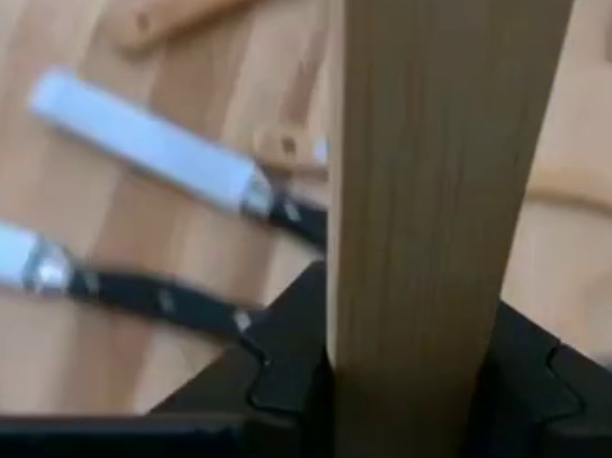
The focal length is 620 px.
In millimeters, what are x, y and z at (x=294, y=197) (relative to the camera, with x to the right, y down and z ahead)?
(-6, -16, 310)

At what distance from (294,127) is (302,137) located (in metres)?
0.012

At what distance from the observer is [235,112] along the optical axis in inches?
13.42

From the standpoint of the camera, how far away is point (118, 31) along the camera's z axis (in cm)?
35.2

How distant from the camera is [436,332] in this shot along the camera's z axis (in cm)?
6.9

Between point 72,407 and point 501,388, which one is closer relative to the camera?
point 501,388

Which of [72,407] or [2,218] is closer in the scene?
[72,407]

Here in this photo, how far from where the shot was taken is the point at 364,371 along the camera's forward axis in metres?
0.073

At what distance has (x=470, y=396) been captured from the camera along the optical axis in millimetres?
73

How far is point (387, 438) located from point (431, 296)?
0.023m

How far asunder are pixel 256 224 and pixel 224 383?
253 mm

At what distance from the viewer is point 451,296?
6.7cm

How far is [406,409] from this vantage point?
76 mm

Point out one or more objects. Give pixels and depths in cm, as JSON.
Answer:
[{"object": "pale wooden utensil handle", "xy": [440, 97], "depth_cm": 5.4}]

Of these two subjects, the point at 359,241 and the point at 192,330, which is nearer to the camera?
the point at 359,241

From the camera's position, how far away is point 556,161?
341 mm

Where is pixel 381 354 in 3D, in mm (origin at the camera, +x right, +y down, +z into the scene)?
(9, 14, 71)

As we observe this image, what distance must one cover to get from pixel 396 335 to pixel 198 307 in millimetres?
228
